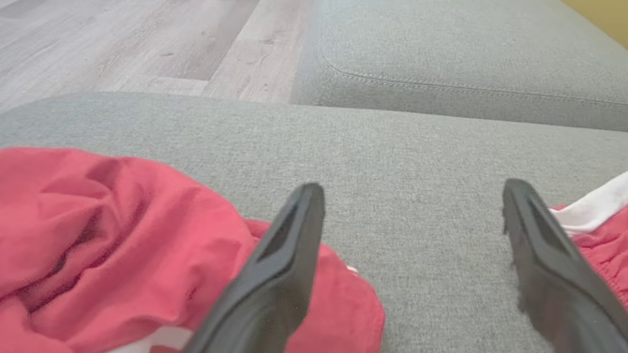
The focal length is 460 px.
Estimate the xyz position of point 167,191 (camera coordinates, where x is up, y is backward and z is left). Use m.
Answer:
(-0.006, -0.221, 0.063)

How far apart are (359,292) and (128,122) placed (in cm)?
25.6

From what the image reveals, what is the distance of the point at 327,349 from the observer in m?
0.18

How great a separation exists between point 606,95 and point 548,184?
1.153ft

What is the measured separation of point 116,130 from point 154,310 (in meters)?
0.22

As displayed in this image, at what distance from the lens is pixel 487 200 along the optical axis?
0.933ft

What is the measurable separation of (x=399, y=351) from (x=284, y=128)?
8.50 inches

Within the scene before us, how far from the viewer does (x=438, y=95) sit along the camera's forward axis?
0.55 meters

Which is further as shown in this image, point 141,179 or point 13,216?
point 141,179

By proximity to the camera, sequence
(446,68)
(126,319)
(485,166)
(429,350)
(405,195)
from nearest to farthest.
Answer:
1. (126,319)
2. (429,350)
3. (405,195)
4. (485,166)
5. (446,68)

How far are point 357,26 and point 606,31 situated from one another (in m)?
0.56

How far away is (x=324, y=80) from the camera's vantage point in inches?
22.74

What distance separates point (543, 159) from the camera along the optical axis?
33.4 centimetres

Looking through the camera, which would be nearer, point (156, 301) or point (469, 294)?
point (156, 301)

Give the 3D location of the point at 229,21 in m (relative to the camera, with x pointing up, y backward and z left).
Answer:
(0.531, -1.626, 0.281)

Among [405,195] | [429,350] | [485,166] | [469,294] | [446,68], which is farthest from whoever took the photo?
[446,68]

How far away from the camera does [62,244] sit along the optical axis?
0.18 m

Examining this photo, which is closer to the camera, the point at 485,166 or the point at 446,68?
the point at 485,166

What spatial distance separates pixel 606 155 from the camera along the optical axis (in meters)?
0.35

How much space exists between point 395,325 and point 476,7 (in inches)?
25.22

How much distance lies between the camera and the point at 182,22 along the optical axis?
1.59 meters

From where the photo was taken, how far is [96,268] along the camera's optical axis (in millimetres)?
184

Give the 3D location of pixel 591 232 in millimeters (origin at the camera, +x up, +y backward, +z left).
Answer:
(-27, -195, -129)
